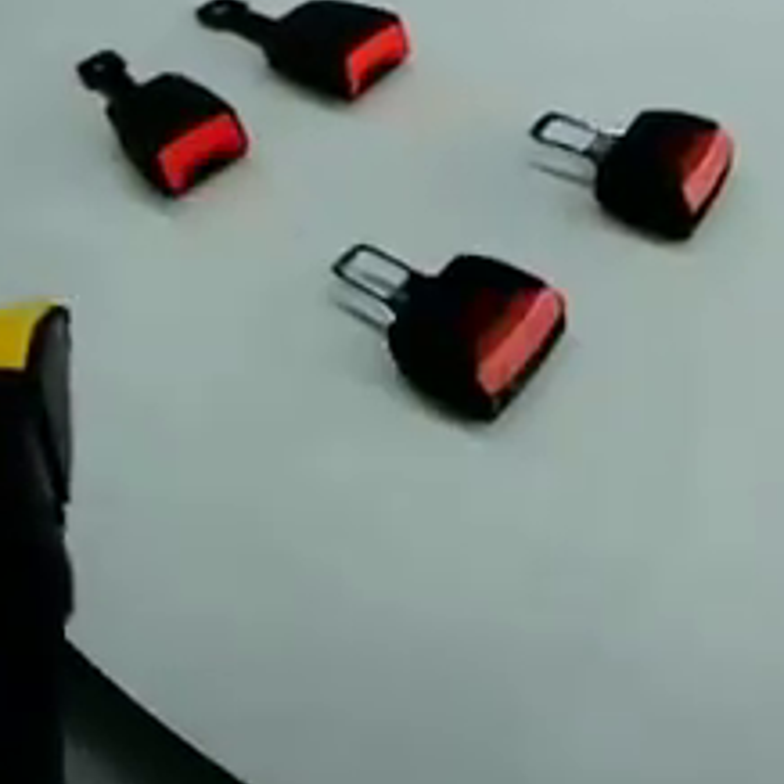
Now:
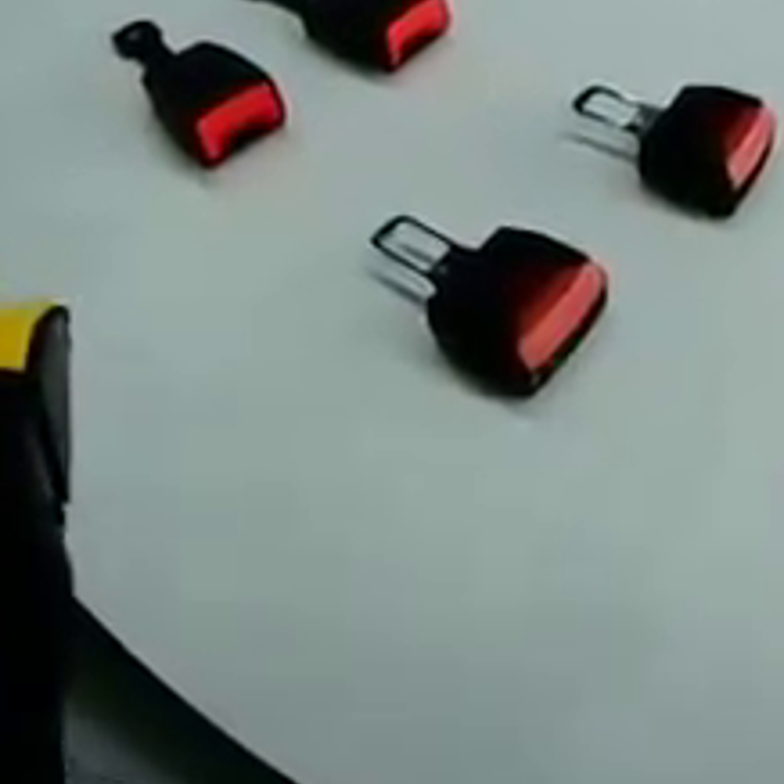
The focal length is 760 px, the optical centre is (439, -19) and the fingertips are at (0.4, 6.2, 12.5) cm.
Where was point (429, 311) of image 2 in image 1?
[390, 337]
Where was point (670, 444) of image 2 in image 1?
[632, 465]
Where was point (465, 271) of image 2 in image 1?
[424, 298]
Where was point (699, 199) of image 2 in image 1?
[656, 223]
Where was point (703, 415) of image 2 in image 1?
[664, 436]
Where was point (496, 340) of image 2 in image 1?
[456, 366]
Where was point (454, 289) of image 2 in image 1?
[414, 316]
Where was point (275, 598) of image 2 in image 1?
[245, 620]
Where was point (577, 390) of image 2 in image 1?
[538, 413]
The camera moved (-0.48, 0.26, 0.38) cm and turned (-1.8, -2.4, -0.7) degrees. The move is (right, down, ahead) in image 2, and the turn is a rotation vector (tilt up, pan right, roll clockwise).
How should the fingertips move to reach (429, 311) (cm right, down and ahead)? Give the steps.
In image 1: (390, 337)
Lens distortion: too large to triangulate
Depth ≈ 24.3 cm
Right of the camera ≈ -0.3 cm
Down from the camera ≈ 11.3 cm
Offset = (right, down, depth) - fingertips = (-0.3, 11.3, 24.3) - (0.4, 6.2, 12.5) = (-0.7, 5.1, 11.8) cm
Between the fingers? no
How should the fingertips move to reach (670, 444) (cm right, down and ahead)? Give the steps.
In image 1: (632, 465)
Lens distortion: too large to triangulate
Depth ≈ 20.0 cm
Right of the camera ≈ 7.3 cm
Down from the camera ≈ 14.7 cm
Offset = (right, down, depth) - fingertips = (7.3, 14.7, 20.0) - (0.4, 6.2, 12.5) = (6.9, 8.5, 7.5) cm
Between the fingers? no
